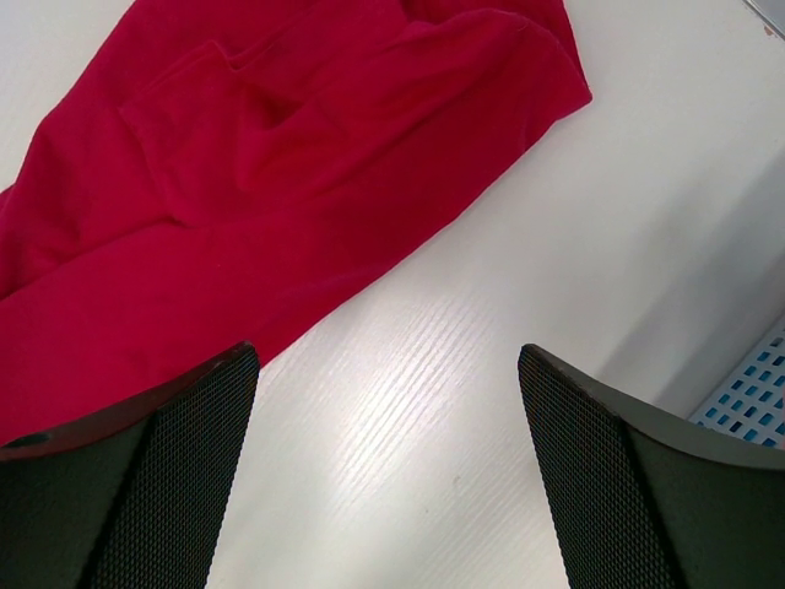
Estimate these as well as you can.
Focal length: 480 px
> In this picture, the red cloth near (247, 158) is left of the gripper or right? Format: JSON
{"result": "left"}
